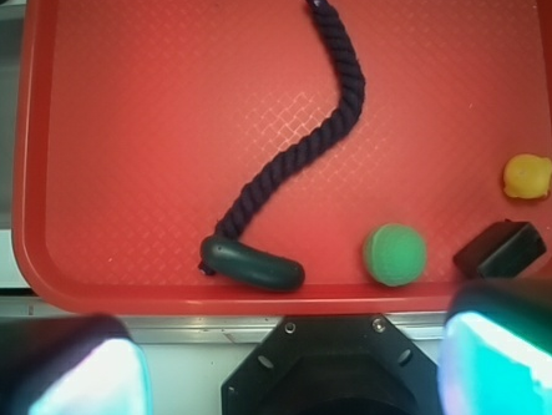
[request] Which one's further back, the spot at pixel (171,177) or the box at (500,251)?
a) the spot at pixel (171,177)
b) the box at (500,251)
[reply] a
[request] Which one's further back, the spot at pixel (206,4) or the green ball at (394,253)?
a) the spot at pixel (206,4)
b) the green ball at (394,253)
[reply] a
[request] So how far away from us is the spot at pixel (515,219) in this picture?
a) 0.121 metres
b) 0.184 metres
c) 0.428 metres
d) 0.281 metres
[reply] d
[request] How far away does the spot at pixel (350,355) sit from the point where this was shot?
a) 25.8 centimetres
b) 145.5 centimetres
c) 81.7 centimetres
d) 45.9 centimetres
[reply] a
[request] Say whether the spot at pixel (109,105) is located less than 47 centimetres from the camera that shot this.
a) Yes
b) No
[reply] a
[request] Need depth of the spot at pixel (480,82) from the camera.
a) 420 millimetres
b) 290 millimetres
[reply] b
